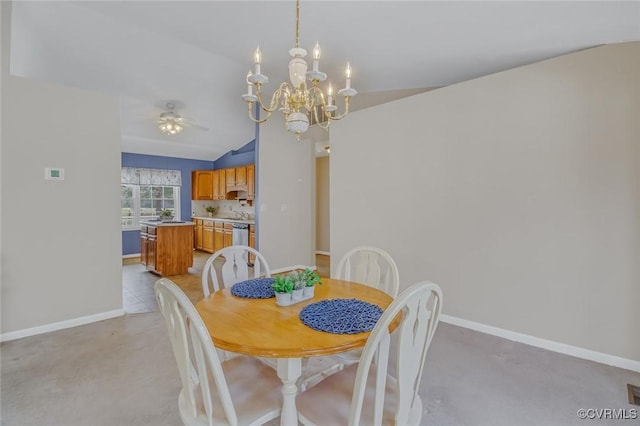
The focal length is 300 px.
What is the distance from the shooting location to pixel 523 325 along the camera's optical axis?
2758 millimetres

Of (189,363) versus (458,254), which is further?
(458,254)

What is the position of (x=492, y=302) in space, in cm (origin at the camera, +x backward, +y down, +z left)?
(-293, 87, -168)

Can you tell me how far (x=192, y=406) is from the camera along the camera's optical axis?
114 cm

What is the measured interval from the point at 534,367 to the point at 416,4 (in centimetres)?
286

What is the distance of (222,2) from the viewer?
2.40m

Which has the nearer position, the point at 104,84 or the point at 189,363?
the point at 189,363

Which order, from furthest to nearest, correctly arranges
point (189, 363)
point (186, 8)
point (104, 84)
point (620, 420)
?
point (104, 84), point (186, 8), point (620, 420), point (189, 363)

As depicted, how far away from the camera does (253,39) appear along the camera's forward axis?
2977mm

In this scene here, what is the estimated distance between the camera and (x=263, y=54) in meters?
3.23

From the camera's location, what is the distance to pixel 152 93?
445 centimetres

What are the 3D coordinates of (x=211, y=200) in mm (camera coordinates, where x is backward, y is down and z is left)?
(-8094, -336, 2919)

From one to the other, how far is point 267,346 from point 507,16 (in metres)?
2.68

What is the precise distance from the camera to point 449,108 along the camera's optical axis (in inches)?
124

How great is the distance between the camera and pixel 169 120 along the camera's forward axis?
4.68 meters

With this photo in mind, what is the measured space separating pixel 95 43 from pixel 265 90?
2.09m

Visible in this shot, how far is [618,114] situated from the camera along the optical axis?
234 centimetres

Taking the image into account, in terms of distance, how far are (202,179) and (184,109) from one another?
2.81 m

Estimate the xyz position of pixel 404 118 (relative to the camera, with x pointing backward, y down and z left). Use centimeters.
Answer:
(-349, -110, -98)

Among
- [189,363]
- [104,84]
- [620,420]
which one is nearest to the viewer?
[189,363]

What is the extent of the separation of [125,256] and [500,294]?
7.07 metres

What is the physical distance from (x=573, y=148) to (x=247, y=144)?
608 cm

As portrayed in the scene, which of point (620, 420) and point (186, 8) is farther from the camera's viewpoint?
point (186, 8)
